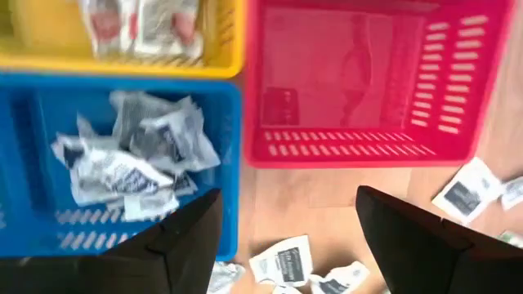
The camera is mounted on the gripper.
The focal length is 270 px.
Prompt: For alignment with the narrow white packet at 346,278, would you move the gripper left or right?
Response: Right.

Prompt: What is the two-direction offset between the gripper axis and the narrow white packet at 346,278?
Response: Right by 0.073 m / down by 0.158 m.

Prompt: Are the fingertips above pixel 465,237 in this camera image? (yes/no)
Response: Yes.

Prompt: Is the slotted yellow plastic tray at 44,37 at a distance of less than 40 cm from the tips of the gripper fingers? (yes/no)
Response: Yes.

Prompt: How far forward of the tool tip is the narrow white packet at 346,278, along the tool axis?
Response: 0.110 m.

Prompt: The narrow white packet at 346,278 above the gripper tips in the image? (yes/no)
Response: No.

